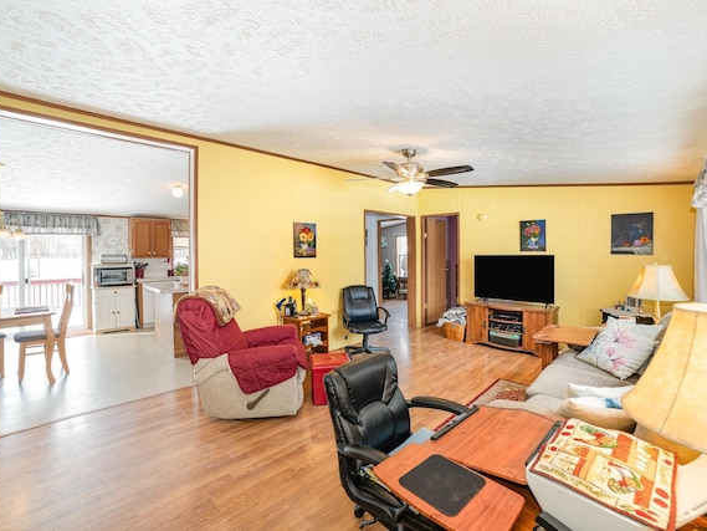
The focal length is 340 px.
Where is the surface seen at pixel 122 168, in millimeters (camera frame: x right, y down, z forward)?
(-2851, -1196, 4169)

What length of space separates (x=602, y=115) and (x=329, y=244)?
327 centimetres

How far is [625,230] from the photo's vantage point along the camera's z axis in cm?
507

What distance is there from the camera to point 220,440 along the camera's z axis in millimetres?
2554

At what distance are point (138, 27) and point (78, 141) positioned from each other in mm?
2190

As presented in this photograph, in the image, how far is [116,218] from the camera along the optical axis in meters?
7.01

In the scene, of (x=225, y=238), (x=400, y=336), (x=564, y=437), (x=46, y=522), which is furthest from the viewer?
(x=400, y=336)

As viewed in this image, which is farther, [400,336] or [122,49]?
[400,336]

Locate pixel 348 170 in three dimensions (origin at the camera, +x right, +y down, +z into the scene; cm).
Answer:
(-8, -139, 502)

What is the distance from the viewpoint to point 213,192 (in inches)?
142

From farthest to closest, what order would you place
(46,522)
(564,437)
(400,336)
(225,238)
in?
1. (400,336)
2. (225,238)
3. (46,522)
4. (564,437)

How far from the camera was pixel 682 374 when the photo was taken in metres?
0.78

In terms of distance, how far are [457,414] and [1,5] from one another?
117 inches

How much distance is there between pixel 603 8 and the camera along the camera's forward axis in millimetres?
1602

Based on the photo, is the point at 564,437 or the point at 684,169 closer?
the point at 564,437

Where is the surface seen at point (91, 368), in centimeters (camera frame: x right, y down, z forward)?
(-326, 128, 420)

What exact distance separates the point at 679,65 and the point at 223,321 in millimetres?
3684

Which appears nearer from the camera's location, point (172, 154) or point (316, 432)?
point (316, 432)

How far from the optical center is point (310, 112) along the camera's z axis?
9.29 ft

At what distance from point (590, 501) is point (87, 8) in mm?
2719

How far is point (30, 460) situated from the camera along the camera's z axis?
2274 mm

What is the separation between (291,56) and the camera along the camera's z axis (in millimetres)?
2003

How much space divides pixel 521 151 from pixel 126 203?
640 centimetres
